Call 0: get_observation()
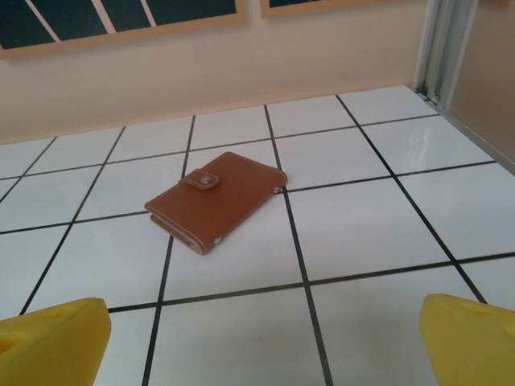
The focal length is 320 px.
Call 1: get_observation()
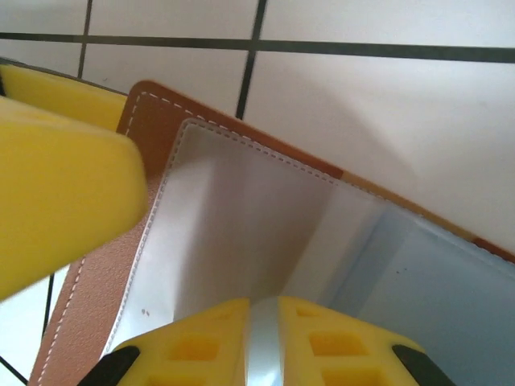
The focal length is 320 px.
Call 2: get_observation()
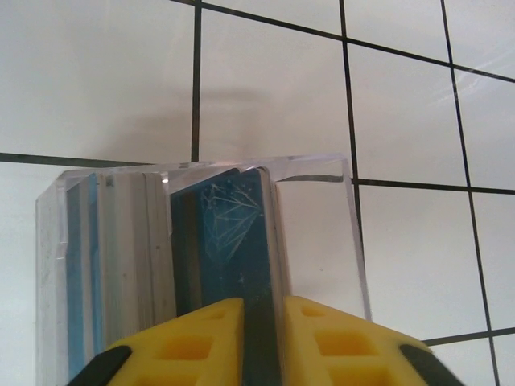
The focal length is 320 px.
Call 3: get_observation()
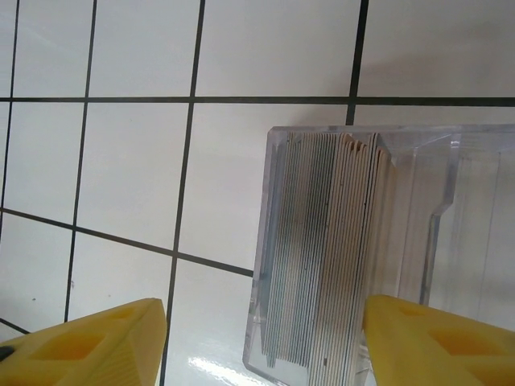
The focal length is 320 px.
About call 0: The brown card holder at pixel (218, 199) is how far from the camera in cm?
27.0

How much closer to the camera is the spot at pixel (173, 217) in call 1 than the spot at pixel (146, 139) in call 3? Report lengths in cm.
11.2

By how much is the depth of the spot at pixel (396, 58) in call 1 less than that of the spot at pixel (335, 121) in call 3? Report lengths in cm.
7.0

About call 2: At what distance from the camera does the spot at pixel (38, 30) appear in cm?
15.0

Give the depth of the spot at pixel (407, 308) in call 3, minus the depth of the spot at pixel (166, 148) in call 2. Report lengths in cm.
-8.2

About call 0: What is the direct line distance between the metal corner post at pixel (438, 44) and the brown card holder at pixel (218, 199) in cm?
38.0

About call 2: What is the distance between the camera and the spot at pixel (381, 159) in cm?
20.8

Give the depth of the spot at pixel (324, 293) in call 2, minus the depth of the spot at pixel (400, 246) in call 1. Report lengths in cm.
8.6

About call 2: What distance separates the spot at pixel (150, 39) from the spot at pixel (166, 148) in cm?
6.1

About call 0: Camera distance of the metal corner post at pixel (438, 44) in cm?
42.5

